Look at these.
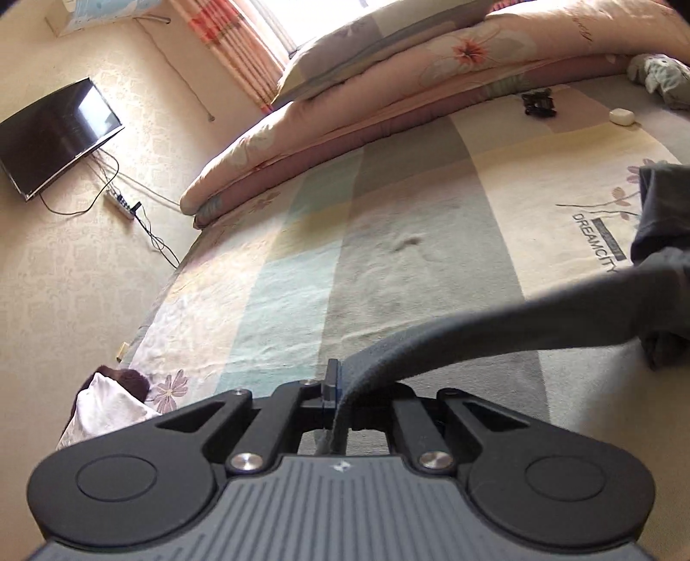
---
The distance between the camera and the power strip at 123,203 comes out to one hundred twenty-nine centimetres.
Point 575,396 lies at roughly nineteen centimetres from the camera.
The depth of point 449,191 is forty-six centimetres.
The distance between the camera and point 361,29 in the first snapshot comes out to sixty-one centimetres.
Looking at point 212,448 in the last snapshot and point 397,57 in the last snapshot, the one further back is point 397,57 in the last snapshot.
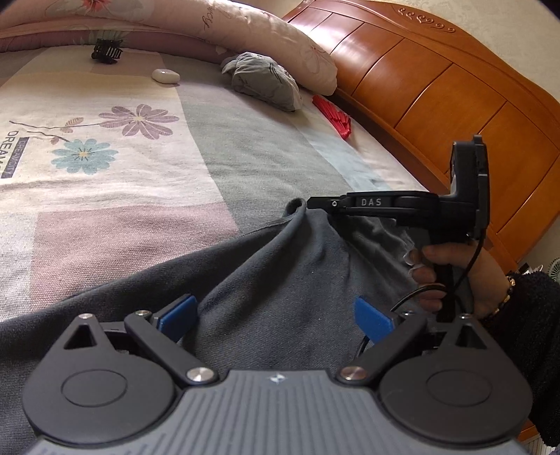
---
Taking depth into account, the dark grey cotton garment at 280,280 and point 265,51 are seventy-six centimetres apart.
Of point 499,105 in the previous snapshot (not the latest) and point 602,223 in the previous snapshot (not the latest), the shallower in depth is point 602,223 in the previous snapshot (not the latest).
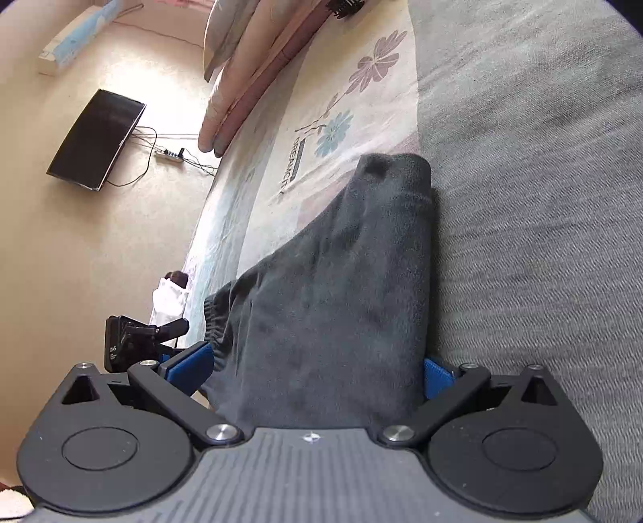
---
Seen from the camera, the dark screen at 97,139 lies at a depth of one hundred thirty-eight centimetres.
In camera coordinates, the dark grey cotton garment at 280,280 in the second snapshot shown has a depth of nineteen centimetres.
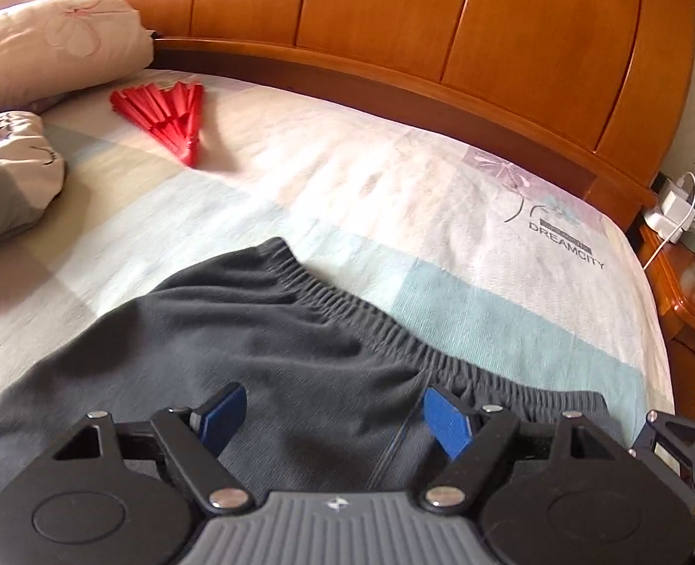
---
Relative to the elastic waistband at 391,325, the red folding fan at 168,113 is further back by seventeen centimetres.
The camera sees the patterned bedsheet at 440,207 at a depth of thirty-five centimetres.
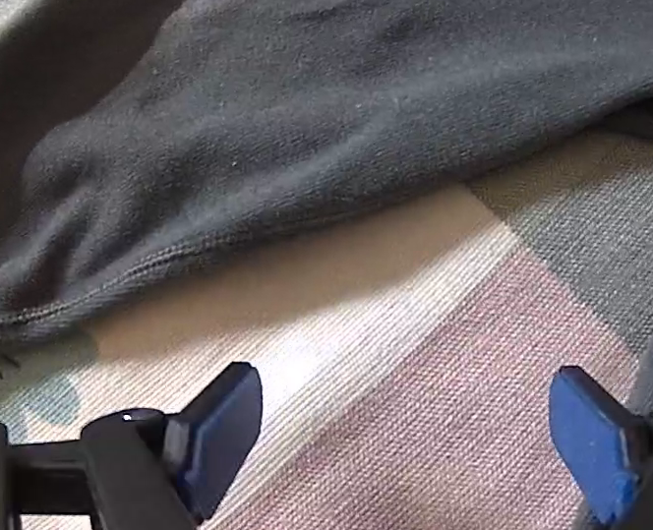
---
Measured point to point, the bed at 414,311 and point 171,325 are seven centimetres apart.
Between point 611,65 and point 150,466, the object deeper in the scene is point 611,65.
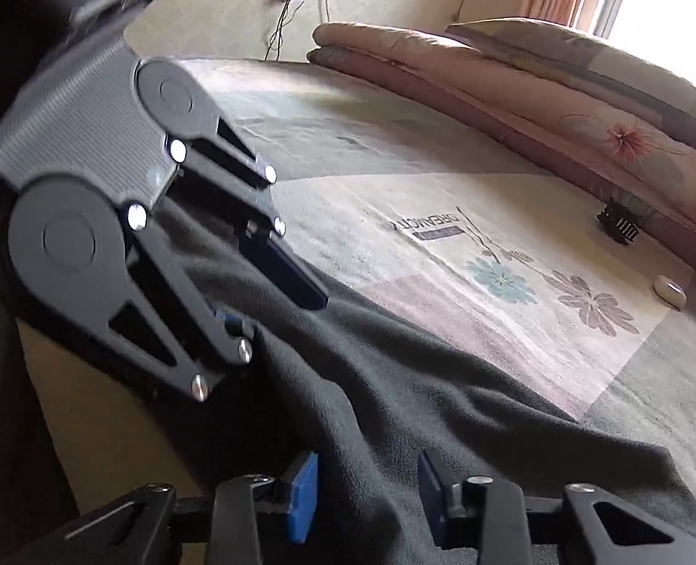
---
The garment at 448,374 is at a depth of twenty-five centimetres.
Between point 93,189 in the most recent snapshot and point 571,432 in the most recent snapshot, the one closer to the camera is point 93,189 in the most recent snapshot.
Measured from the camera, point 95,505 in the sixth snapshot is sixteen centimetres away.
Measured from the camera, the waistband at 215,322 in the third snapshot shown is thirty-seven centimetres away.
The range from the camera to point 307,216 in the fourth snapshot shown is thirty centimetres.
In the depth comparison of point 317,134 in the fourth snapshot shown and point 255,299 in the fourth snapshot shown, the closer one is point 255,299 in the fourth snapshot shown.
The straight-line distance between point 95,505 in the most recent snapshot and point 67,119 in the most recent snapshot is fifteen centimetres.
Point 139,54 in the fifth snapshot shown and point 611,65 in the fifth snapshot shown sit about fifteen centimetres from each other.
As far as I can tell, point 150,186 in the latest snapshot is fifteen centimetres from the camera.
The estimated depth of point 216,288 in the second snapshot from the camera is sixteen centimetres.
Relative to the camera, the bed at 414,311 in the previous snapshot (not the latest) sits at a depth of nineteen centimetres.
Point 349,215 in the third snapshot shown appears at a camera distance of twenty centimetres.
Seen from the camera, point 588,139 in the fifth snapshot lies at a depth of twenty centimetres.
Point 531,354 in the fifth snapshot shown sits nineteen centimetres from the camera.
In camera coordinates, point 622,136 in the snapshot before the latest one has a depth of twenty centimetres.
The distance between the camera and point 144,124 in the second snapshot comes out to twenty-eight centimetres.
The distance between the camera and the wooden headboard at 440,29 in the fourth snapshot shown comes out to forty-four centimetres.
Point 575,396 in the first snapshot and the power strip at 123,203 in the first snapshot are one hundred seventy-six centimetres apart.
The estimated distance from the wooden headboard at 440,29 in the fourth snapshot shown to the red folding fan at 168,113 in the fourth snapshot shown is forty centimetres.
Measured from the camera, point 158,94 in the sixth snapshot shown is sixteen centimetres away.
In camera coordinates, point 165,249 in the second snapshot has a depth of eighteen centimetres.
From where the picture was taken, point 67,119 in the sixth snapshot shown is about twelve centimetres away.
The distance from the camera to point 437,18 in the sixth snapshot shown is two hundred thirty-one centimetres.
